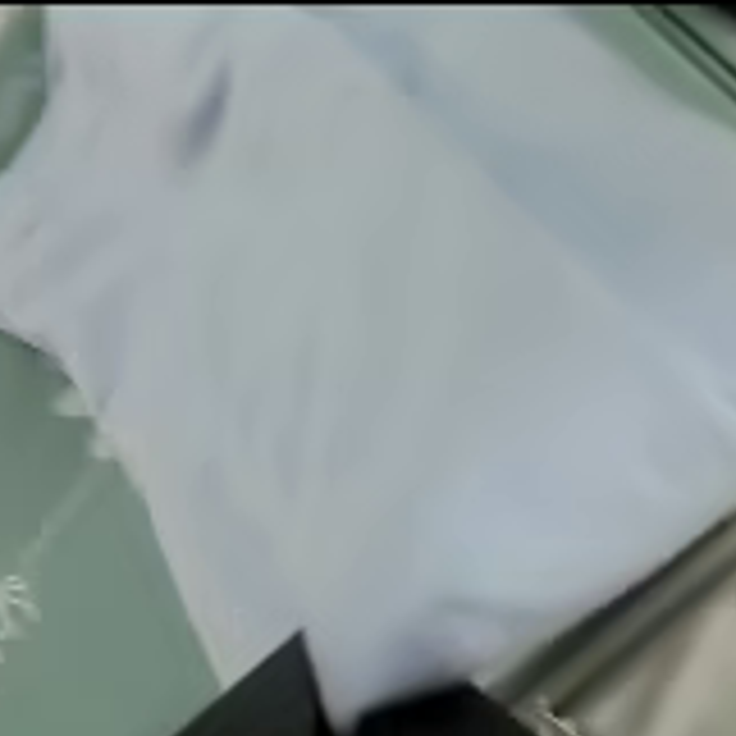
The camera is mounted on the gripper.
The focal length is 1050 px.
Input: What is the direct line distance between the point at x=34, y=240 and the point at x=733, y=624?
A: 29 cm
B: 16 cm
C: 9 cm
D: 54 cm
Output: A: 29 cm
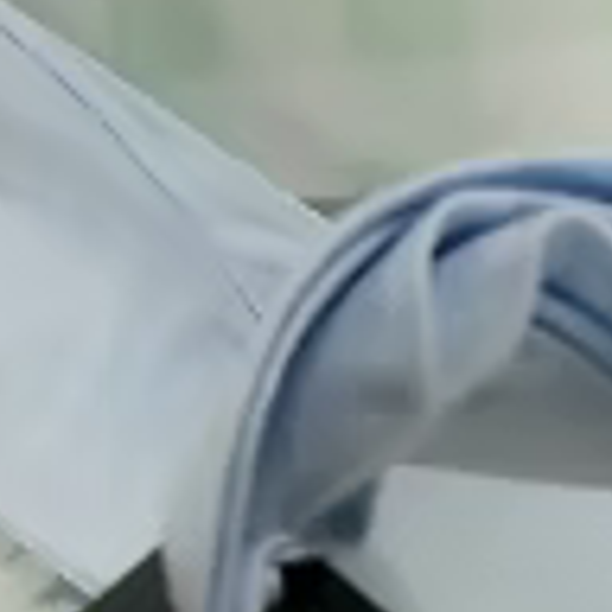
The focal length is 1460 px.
Input: What is the direct line distance between the point at x=47, y=226 and the point at x=130, y=296?
A: 3 cm
B: 8 cm
C: 2 cm
D: 16 cm
Output: A: 3 cm
